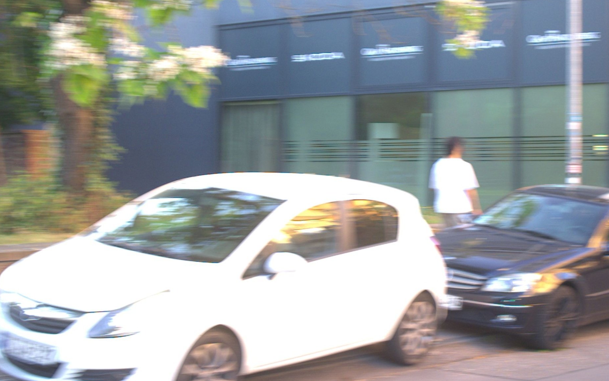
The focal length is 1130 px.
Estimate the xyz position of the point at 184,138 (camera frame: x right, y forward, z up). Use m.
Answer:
(-2.63, 24.92, 1.13)

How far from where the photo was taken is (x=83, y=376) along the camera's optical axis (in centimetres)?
695

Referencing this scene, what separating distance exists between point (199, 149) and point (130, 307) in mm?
17664

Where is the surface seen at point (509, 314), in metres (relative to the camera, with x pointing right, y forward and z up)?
(1.82, 10.10, -1.10)

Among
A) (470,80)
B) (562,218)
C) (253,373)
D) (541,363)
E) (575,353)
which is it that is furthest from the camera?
(470,80)

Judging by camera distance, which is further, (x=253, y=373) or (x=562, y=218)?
(x=562, y=218)

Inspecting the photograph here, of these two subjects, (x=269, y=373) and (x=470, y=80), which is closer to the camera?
(x=269, y=373)

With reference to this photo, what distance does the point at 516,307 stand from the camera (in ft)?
33.0

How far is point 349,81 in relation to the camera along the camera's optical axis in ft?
72.3

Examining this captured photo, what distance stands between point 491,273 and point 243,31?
14279 mm

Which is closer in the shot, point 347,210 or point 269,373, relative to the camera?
point 269,373

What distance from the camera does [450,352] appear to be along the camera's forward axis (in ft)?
32.6

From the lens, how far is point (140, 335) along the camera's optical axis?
672 centimetres

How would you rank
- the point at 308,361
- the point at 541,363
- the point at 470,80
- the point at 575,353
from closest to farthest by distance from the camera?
the point at 308,361
the point at 541,363
the point at 575,353
the point at 470,80

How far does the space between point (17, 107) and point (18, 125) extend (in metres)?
0.61

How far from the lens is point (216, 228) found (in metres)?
9.25

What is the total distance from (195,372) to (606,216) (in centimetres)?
577

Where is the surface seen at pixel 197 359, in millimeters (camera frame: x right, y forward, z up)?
(-677, 7184, -1061)

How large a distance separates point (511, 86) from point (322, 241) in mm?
12104

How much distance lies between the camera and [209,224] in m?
9.20

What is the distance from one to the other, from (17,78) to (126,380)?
14.8 m

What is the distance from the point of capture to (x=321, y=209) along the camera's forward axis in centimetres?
830

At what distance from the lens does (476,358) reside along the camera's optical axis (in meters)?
10.00
